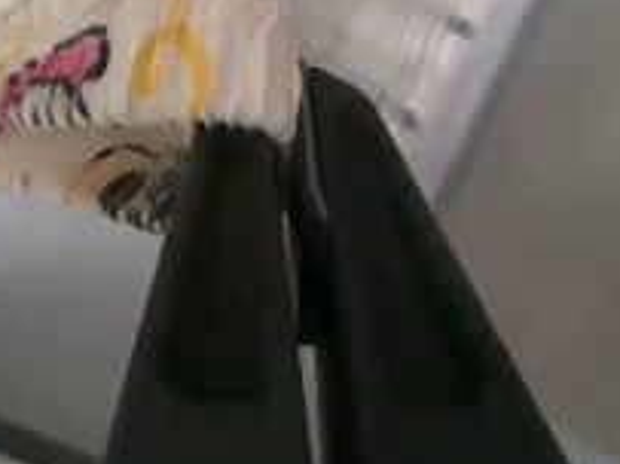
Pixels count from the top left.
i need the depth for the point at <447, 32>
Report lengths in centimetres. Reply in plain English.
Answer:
The camera sees the point at <447, 32> at a depth of 43.2 cm.
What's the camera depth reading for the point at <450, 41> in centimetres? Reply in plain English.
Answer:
In this image, the depth of the point at <450, 41> is roughly 43.1 cm.
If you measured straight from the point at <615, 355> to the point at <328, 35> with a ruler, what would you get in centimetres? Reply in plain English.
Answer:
The distance separating the point at <615, 355> and the point at <328, 35> is roughly 54.8 cm.
